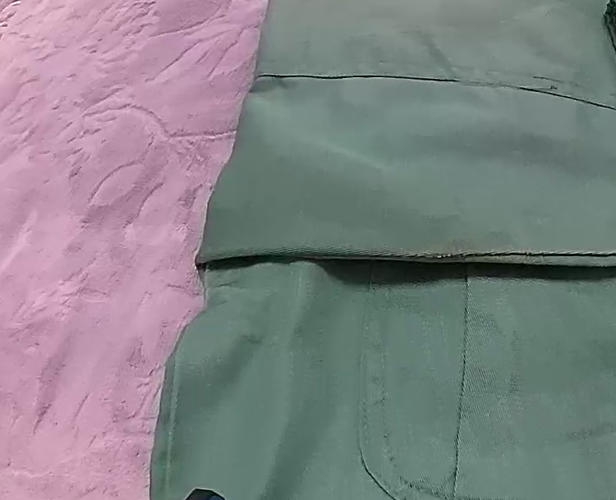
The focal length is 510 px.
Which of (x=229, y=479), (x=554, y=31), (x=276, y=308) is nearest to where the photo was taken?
(x=229, y=479)

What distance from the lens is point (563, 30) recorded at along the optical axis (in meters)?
0.20

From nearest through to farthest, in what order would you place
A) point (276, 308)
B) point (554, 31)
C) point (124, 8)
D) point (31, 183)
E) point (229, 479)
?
point (229, 479), point (276, 308), point (554, 31), point (31, 183), point (124, 8)

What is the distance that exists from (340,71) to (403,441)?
0.15 meters

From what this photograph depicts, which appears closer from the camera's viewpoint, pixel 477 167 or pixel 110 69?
pixel 477 167

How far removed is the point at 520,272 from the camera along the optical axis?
162mm

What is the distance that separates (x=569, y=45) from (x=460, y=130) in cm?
7.6

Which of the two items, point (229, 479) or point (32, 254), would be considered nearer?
point (229, 479)

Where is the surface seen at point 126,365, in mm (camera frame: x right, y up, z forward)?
(-74, -42, 189)

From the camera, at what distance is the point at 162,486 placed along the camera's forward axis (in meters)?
0.14

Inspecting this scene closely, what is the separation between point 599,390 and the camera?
0.14 metres

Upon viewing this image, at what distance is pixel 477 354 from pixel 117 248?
6.14 inches

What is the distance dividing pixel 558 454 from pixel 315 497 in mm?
78

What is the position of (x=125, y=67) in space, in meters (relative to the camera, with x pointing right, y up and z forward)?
(-0.106, 0.103, 0.258)

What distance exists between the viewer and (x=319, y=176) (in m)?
0.18

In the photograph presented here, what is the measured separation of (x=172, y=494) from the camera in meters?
0.14

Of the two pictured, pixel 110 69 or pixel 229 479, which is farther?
pixel 110 69

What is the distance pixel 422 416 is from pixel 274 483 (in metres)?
0.05

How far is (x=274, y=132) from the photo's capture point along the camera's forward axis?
198mm

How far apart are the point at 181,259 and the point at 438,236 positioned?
0.10 meters

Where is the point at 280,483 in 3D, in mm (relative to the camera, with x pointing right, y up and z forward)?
(-11, -69, 141)

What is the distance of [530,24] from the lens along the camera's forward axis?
20.4 centimetres

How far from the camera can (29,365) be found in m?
0.20
